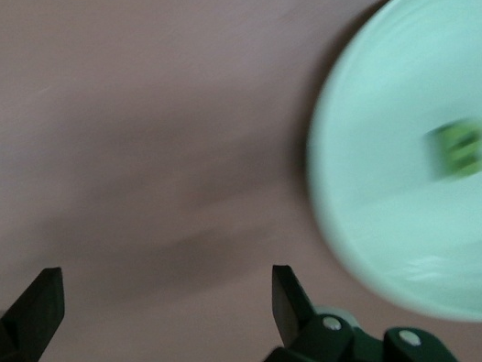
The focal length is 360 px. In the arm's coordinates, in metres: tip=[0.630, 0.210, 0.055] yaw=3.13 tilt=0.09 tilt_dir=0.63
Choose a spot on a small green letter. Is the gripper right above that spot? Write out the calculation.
Small green letter: at (456, 147)
Spot straight below the gripper: (179, 223)
Gap right in the picture ≈ 0.157 m
Gap up in the picture ≈ 0.050 m
Picture right, in the arm's axes = (cos(yaw), sin(yaw)) = (cos(3.13), sin(3.13)) = (-1.000, 0.012)
Picture up, in the arm's axes = (-sin(yaw), cos(yaw)) = (-0.012, -1.000)
Move = gap right * picture right + gap up * picture up = 0.157 * (-1.000, 0.012) + 0.050 * (-0.012, -1.000) = (-0.158, -0.048) m
Target = tip + move = (0.630, 0.210) + (-0.158, -0.048) = (0.472, 0.162) m
Distance to move = sqrt((-0.158)^2 + (-0.048)^2) = 0.165 m
Lined up (within 0.02 m)? 0.165 >= 0.02, so no
